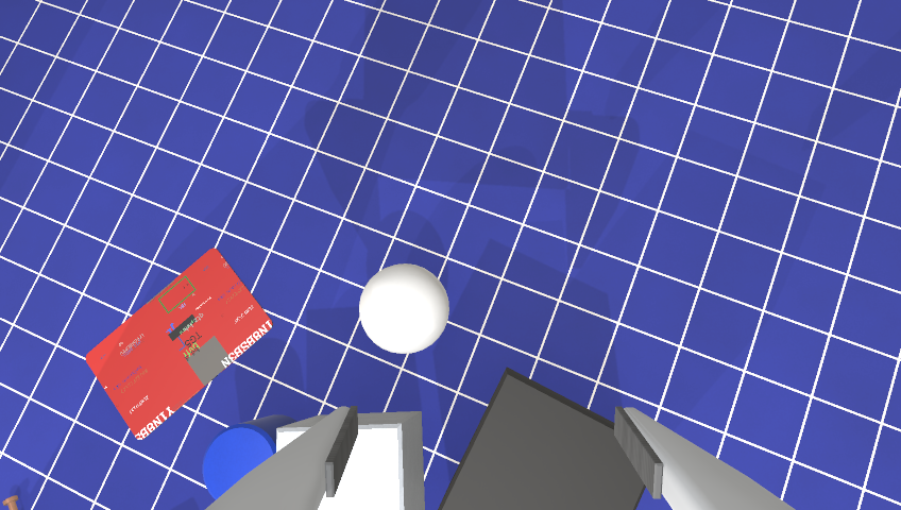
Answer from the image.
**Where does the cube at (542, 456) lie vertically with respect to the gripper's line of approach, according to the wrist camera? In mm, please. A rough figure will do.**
Just 15 millimetres down.

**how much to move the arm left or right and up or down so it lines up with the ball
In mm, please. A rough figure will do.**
31 millimetres left and 27 millimetres up in the gripper's own frame.

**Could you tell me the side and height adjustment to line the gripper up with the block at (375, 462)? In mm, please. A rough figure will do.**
I'd say 40 millimetres left and 25 millimetres down.

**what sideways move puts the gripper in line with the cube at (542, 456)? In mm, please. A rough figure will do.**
20 millimetres right, approximately.

